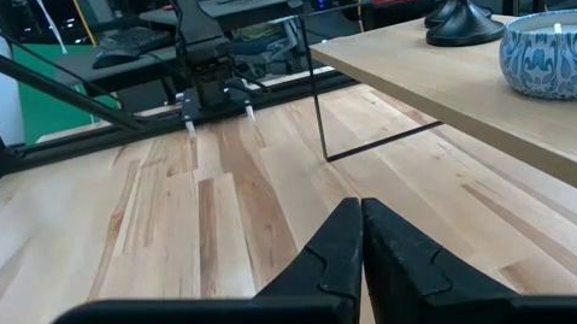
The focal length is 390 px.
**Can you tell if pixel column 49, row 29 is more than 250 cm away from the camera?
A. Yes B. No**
A

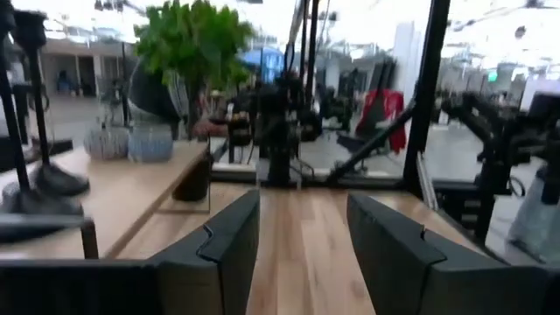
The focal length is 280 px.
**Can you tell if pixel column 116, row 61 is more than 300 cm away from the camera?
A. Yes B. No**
A

